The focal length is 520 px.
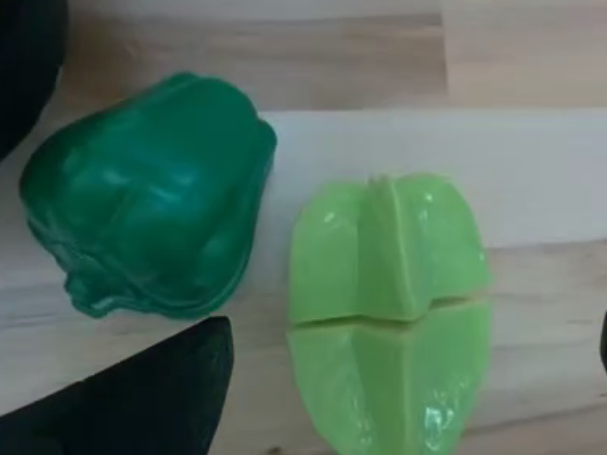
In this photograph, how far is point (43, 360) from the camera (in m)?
0.140

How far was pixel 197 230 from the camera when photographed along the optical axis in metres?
0.110

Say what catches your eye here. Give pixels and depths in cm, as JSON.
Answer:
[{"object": "green pepper", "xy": [152, 193], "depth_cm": 10.5}, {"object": "light green star fruit", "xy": [392, 324], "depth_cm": 11.4}]

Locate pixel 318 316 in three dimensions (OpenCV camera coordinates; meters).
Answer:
(0.004, 0.020, 0.118)

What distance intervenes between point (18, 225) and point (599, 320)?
0.172 m

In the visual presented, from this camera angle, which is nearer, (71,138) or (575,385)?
(71,138)

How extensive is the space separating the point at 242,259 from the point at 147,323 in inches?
1.59

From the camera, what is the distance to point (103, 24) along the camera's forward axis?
148mm

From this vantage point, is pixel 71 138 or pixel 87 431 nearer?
pixel 87 431

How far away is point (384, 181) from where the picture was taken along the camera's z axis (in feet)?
0.387

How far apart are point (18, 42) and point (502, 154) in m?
0.127

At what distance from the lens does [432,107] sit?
156 mm

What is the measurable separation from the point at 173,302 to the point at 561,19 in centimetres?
14.9

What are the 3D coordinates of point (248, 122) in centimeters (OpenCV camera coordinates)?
(-1.2, -2.4, 12.3)

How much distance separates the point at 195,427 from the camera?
3.60 inches

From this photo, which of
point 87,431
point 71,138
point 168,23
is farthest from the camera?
point 168,23

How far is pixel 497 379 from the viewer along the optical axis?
15.2 cm

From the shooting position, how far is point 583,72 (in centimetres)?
16.3
